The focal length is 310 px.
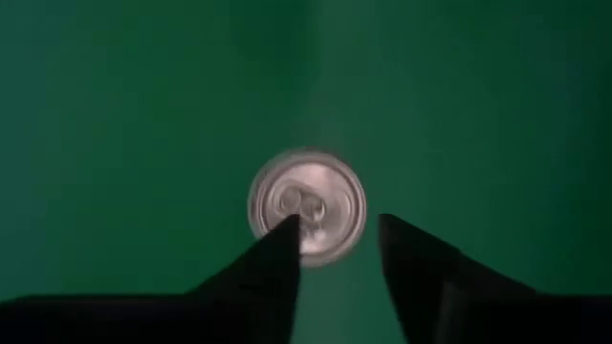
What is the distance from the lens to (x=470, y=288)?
60 mm

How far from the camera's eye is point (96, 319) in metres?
0.036

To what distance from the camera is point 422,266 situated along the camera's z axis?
75 millimetres

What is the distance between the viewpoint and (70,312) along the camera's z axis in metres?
0.037

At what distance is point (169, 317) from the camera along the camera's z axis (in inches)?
1.45
